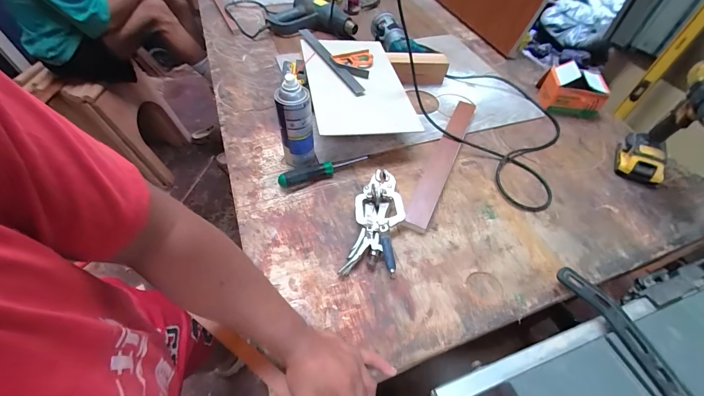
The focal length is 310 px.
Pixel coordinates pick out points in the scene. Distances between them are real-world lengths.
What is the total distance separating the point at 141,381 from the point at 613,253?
73.0 centimetres

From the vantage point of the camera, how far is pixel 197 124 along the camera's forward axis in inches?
77.52

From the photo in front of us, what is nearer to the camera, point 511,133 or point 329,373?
point 329,373

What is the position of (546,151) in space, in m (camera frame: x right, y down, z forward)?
(0.452, -0.107, 0.725)

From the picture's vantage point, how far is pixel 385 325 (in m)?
0.480

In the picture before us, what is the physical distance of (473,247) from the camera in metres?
0.566

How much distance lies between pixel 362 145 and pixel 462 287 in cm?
36.9

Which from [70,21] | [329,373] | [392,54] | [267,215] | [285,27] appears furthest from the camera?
[70,21]

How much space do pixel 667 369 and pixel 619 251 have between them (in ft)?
0.678

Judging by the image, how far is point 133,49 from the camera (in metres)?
1.259

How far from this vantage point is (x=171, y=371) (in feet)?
1.197

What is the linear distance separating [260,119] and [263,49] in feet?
1.147

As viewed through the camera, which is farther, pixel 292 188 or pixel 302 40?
pixel 302 40

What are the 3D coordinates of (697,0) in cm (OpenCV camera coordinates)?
(134.1, -76.8, 121.5)

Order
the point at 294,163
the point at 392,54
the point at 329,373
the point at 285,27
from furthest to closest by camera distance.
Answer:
the point at 285,27 → the point at 392,54 → the point at 294,163 → the point at 329,373

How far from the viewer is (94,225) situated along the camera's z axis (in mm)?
250

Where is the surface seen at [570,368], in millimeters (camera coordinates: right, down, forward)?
(306, 238, 436)

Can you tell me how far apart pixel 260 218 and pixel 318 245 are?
127 millimetres

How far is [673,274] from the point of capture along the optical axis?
1.738ft

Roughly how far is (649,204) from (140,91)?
191.0 cm

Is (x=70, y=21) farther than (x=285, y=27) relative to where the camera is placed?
Yes

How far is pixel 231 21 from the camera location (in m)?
1.069

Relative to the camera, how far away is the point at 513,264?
545 mm
